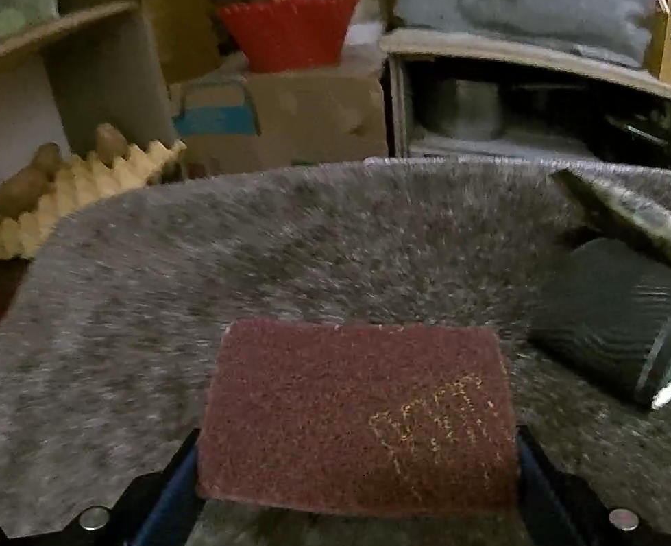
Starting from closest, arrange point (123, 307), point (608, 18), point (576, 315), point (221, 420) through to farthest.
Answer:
point (221, 420) → point (576, 315) → point (123, 307) → point (608, 18)

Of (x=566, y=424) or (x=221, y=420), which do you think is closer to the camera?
(x=221, y=420)

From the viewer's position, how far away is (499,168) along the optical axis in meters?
0.311

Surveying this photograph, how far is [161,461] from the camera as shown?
0.525 feet

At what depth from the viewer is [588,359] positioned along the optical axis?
159 millimetres

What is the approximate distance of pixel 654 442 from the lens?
0.138m

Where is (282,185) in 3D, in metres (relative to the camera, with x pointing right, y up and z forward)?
(-0.039, 0.065, 0.308)

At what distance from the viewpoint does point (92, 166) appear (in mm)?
626

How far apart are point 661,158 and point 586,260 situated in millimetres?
657

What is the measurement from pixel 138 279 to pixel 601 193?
0.275 m

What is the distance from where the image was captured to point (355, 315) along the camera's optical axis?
21.7 centimetres

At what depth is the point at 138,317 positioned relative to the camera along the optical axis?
231 millimetres

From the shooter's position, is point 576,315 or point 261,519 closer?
point 261,519

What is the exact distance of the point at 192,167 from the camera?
27.31 inches

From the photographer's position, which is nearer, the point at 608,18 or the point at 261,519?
the point at 261,519

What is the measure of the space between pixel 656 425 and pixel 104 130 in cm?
74.1

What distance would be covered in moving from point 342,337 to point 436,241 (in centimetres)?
15.0

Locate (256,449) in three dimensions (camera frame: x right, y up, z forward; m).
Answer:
(-0.021, -0.045, 0.101)

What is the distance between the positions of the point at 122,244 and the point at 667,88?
776 mm

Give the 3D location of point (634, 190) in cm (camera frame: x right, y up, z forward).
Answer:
(25.4, 8.0, 29.5)

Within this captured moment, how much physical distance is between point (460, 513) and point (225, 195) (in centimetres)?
27.7

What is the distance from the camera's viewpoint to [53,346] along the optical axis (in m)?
0.220

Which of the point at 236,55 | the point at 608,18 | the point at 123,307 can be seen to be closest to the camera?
the point at 123,307
